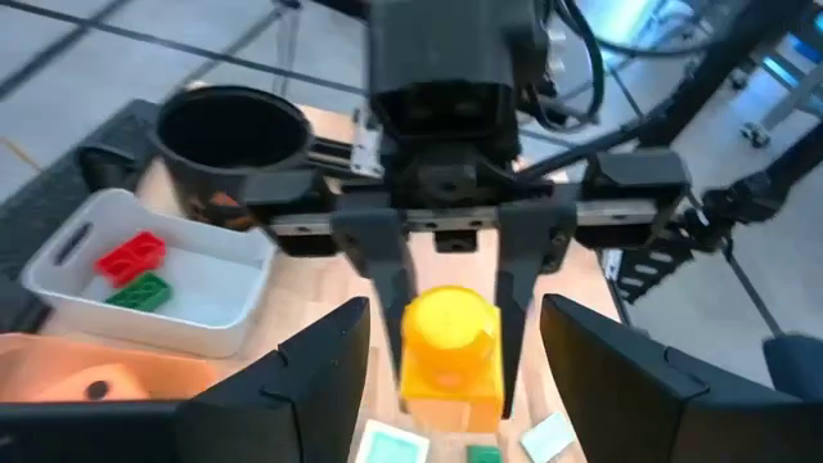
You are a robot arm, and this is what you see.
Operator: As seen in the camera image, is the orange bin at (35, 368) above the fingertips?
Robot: No.
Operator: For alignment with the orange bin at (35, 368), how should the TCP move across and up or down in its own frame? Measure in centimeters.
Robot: It's 34.9 cm to the left and 18.1 cm down in the gripper's frame.
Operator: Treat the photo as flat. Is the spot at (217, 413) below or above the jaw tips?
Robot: In the photo, the spot at (217, 413) is below the jaw tips.
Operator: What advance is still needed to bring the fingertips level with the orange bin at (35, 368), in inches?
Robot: I'd say 8.2 in.
